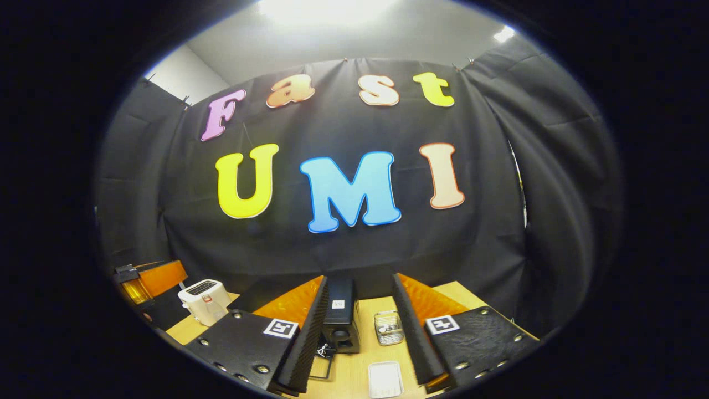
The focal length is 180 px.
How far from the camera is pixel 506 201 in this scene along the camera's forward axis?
22.63 inches

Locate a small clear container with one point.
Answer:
[388,327]

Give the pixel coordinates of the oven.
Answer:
(205, 303)

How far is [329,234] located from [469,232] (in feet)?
1.88

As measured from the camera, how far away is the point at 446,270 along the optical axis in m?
0.61

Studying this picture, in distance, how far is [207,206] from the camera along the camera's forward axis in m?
0.56

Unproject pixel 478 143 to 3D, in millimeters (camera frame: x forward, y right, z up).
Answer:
(625, 566, 315)

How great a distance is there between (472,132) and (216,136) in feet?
3.94

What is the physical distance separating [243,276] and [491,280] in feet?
3.62

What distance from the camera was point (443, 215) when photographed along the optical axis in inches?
24.99

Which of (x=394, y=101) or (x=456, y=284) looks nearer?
(x=456, y=284)

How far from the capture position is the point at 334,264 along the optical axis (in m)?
0.61

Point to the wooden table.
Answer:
(359,368)

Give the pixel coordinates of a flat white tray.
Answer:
(386,379)

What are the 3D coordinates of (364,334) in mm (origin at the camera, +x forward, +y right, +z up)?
(387, 24, -440)

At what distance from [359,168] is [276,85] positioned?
661 mm

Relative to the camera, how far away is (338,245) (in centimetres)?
61.7

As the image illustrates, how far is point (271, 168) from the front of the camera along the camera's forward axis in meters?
0.61

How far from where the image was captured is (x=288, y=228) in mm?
609
